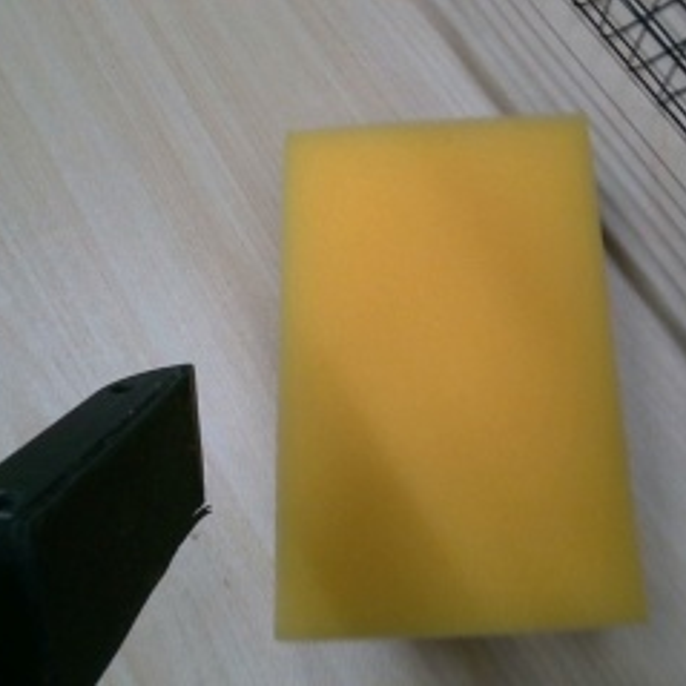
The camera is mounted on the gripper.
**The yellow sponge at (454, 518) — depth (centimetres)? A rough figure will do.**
It's roughly 12 centimetres from the lens.

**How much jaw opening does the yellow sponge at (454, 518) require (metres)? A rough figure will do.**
Somewhere near 0.07 metres.

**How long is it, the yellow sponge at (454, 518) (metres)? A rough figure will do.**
That's around 0.11 metres.

